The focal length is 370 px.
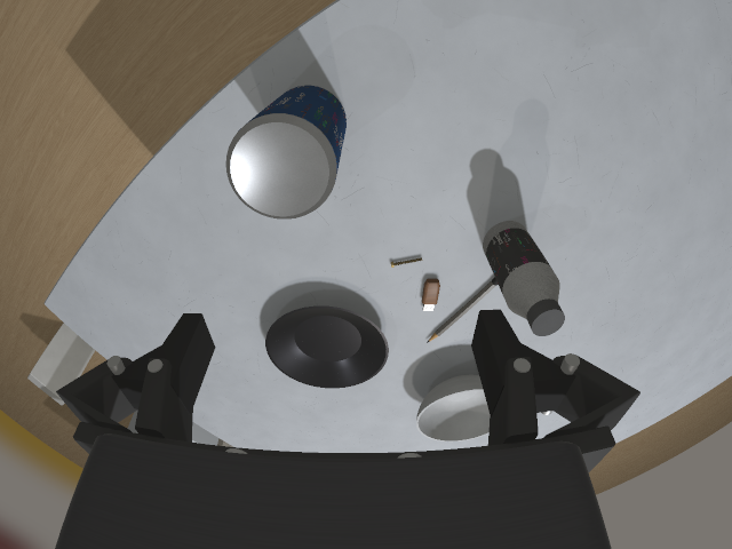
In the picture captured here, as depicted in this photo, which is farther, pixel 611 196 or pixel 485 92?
pixel 611 196

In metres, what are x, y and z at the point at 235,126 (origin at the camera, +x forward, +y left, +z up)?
(0.298, 0.116, 0.131)

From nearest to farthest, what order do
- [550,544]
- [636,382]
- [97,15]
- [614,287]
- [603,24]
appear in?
[550,544] → [603,24] → [614,287] → [636,382] → [97,15]

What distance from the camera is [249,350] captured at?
0.472 m

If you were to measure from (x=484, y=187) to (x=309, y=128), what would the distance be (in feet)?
0.671

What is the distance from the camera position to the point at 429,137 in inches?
12.09

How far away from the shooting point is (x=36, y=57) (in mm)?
751

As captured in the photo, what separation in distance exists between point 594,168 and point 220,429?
69.8 centimetres

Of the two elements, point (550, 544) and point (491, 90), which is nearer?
point (550, 544)

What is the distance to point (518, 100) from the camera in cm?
28.2

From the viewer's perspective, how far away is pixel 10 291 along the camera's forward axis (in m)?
1.368

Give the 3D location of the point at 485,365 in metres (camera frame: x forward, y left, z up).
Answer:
(0.101, -0.034, -0.026)

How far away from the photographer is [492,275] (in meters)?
0.397

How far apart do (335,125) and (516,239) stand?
199 millimetres

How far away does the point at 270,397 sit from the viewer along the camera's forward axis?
53.7 centimetres

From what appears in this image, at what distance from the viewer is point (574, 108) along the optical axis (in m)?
0.282

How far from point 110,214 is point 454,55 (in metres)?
0.385
